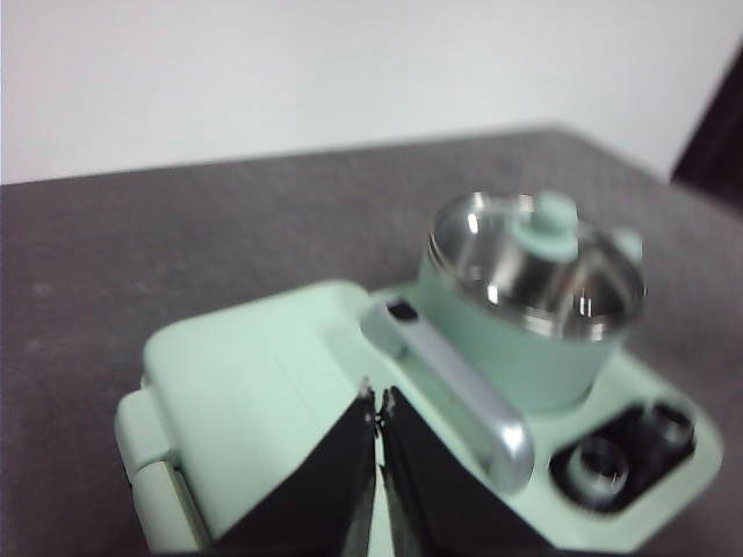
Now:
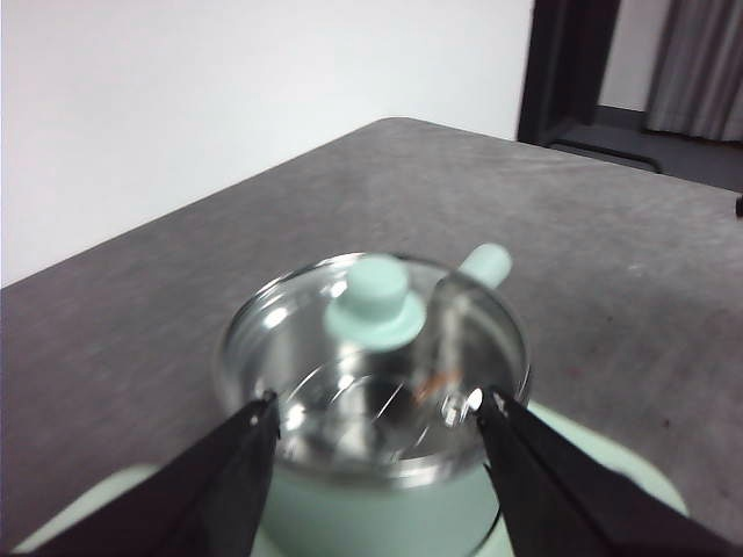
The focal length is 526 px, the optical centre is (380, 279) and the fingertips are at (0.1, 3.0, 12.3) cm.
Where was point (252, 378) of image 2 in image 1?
[446, 252]
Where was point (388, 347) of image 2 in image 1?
[548, 256]
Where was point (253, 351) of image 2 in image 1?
[451, 235]
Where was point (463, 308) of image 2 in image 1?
[596, 263]
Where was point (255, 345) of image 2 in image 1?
[452, 232]
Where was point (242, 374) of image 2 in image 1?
[441, 245]
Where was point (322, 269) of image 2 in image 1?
[512, 199]
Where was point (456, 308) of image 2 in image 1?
[590, 262]
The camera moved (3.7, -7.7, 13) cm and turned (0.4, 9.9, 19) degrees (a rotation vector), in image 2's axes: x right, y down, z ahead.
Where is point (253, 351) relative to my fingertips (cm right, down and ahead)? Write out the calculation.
Match in image 1: (451, 235)
Lens distortion: small
Corrected for the turn = (451, 235) rotated by (-0.4, -9.9, -19) degrees = (344, 233)
Parallax in y = 233 − 351 = -118 px
Pixels from centre = 233 − 279 = -46 px
Depth = (focal length × move down − pixels from centre × move ahead) / parallax = (526 × (-7.7) − (-46) × 13) / (-118) = (-4050.2 − (-598)) / (-118) = -3452.2 / (-118) = 29.3 cm
Right of the camera = (x − centre x) × depth / focal length = (253 − 380) × 29.3 / 526 = -7.1 cm
Down from the camera = (y − centre y) × depth / focal length = (351 − 279) × 29.3 / 526 = 4.0 cm
From the fingertips = (right, down, depth) − fingertips = (-7.1, 4.0, 29.3) − (0.1, 3.0, 12.3) = (-7.2, 1.0, 17.0) cm
Between the fingers? no
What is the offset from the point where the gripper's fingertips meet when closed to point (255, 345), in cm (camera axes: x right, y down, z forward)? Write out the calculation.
Match in image 1: (452, 232)
Lens distortion: small
Corrected for the turn = (452, 232) rotated by (-0.4, -9.9, -19) degrees = (344, 230)
Parallax in y = 230 − 345 = -115 px
Pixels from centre = 230 − 279 = -49 px
Depth = (focal length × move down − pixels from centre × move ahead) / parallax = (526 × (-7.7) − (-49) × 13) / (-115) = (-4050.2 − (-637)) / (-115) = -3413.2 / (-115) = 29.7 cm
Right of the camera = (x − centre x) × depth / focal length = (255 − 380) × 29.7 / 526 = -7.1 cm
Down from the camera = (y − centre y) × depth / focal length = (345 − 279) × 29.7 / 526 = 3.7 cm
From the fingertips = (right, down, depth) − fingertips = (-7.1, 3.7, 29.7) − (0.1, 3.0, 12.3) = (-7.2, 0.7, 17.4) cm
Between the fingers? no
